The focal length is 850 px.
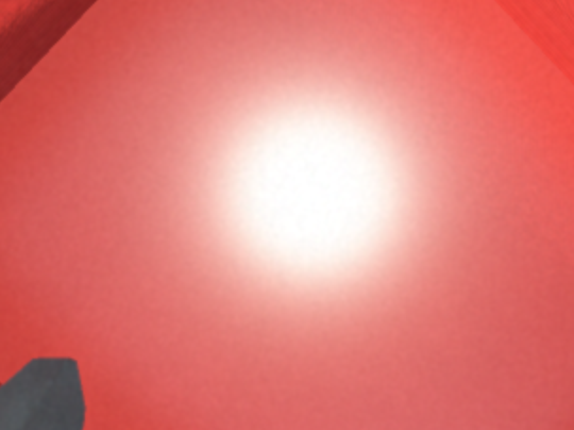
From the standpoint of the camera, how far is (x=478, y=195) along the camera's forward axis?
0.707ft

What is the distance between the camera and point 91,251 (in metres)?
0.218

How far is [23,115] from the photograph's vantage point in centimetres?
21.7

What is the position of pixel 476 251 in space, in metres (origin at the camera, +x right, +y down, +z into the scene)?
(0.049, 0.009, 0.216)

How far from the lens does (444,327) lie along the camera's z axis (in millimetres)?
218

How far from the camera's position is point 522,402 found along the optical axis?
8.60 inches

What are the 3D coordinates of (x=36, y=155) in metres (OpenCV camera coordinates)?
(-0.062, -0.014, 0.217)

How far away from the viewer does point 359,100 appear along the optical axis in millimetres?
215

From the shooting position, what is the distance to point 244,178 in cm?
21.6

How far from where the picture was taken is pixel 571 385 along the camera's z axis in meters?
0.218

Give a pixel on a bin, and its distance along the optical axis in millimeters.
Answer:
(335, 278), 217 millimeters
